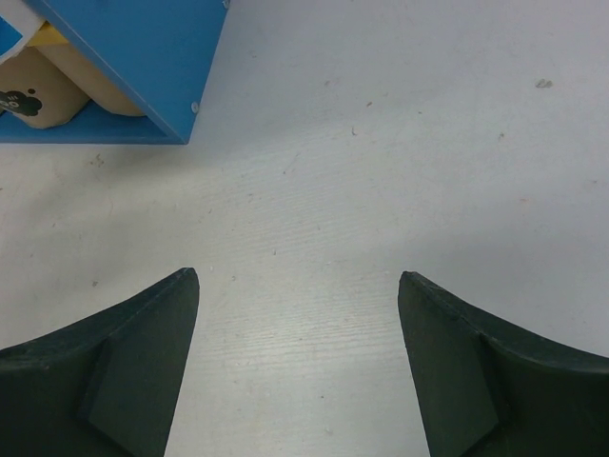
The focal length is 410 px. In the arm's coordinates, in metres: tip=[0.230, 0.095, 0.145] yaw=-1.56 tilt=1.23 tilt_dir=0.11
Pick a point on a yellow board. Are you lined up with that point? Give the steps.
Yellow board: pixel (49, 37)
Spot straight below the gripper: (358, 325)
Error right in the picture ~ -0.175 m
Error up in the picture ~ 0.174 m
Picture right, in the arm's axes = (cos(yaw), sin(yaw)) = (cos(-1.56), sin(-1.56)) = (0.011, -1.000)
Picture up, in the arm's axes = (-sin(yaw), cos(yaw)) = (1.000, 0.011)
Move = error right * picture right + error up * picture up = -0.175 * (0.011, -1.000) + 0.174 * (1.000, 0.011) = (0.172, 0.177) m
Goal = tip + move = (0.230, 0.095) + (0.172, 0.177) = (0.402, 0.272) m
Length of the move = sqrt(0.172**2 + 0.177**2) = 0.247 m
Lined up (within 0.02 m)? 0.247 >= 0.02, so no
